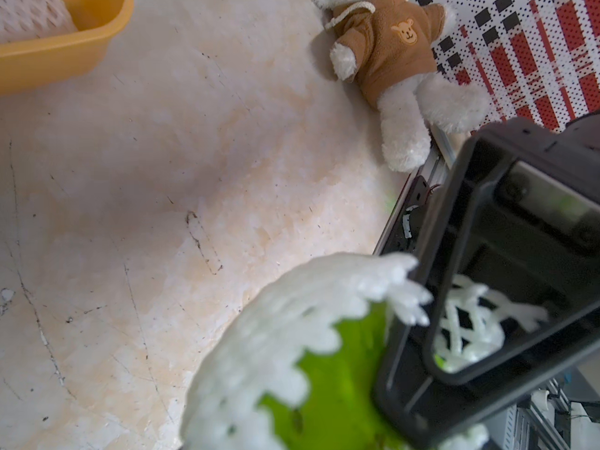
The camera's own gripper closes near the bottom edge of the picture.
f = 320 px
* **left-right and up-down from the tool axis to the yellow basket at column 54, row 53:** left 0.174 m / up 0.109 m
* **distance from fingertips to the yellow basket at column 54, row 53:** 0.262 m
